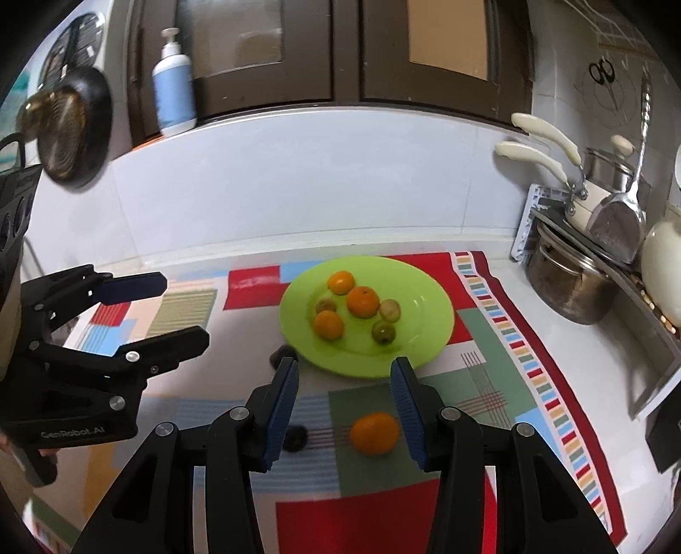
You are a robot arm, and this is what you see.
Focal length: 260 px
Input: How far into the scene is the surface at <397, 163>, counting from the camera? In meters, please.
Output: Depth: 0.338 m.
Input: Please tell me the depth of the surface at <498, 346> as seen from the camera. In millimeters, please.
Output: 285 mm from the camera.
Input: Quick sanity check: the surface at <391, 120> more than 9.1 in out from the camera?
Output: yes
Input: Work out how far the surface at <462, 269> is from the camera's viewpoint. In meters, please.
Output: Roughly 0.408 m from the viewpoint.
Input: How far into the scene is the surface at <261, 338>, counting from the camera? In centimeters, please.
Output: About 30.5 cm from the camera.
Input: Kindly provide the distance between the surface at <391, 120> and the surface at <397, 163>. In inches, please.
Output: I get 2.5 in.
